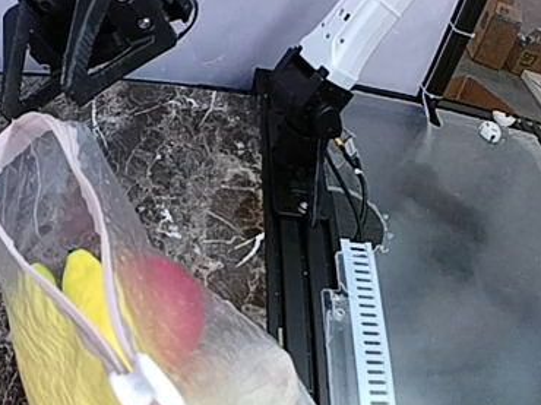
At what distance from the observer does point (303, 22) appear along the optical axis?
744mm

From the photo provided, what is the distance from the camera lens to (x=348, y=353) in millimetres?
478

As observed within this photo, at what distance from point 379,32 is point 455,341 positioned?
13.39 inches

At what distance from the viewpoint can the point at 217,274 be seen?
0.51m

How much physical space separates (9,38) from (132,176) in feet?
1.08

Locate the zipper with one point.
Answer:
(92, 337)

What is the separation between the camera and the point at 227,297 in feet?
1.61

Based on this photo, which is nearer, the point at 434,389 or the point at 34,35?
the point at 34,35

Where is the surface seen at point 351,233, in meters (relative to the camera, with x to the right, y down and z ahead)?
(0.096, 0.035, 0.591)

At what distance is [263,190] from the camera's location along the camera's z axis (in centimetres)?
60.7

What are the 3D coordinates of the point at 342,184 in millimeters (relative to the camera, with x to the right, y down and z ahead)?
(92, -23, 636)

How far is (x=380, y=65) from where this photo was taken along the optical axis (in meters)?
0.79

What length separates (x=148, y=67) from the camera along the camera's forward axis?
78.8 centimetres

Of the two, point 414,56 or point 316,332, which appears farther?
point 414,56

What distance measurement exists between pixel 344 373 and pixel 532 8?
157.50 inches

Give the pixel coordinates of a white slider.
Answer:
(141, 395)

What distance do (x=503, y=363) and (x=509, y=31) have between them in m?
2.79

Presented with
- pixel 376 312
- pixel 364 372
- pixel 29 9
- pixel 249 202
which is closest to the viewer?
pixel 29 9

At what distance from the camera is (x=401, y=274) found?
0.56m
